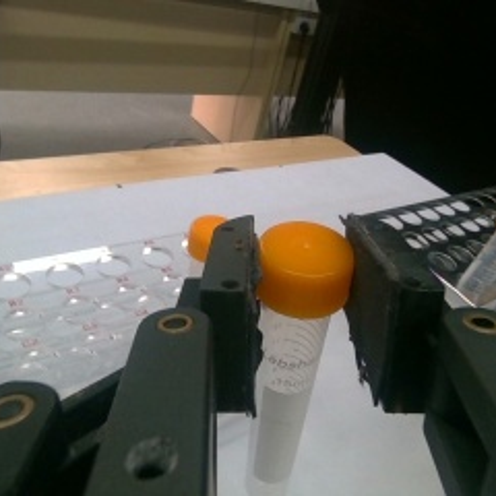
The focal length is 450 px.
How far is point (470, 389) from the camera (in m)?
0.062
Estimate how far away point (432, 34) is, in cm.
118.0
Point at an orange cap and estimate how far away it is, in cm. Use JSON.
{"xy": [306, 259], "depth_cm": 10.0}
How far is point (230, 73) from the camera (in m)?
1.685
